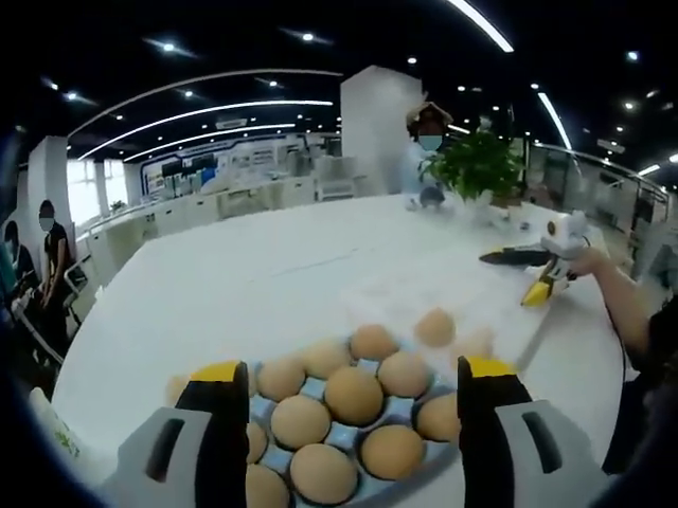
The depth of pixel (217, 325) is 0.27 meters.
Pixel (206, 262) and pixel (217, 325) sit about 0.27 meters from each other.
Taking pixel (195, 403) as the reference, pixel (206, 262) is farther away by 0.41 meters.
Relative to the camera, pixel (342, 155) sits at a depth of 3.74 meters.
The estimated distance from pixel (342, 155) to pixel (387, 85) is 1.52 meters.
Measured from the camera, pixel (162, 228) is 1.89 meters away.
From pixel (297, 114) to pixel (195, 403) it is 5.74 meters.
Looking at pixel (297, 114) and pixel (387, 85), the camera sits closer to pixel (387, 85).
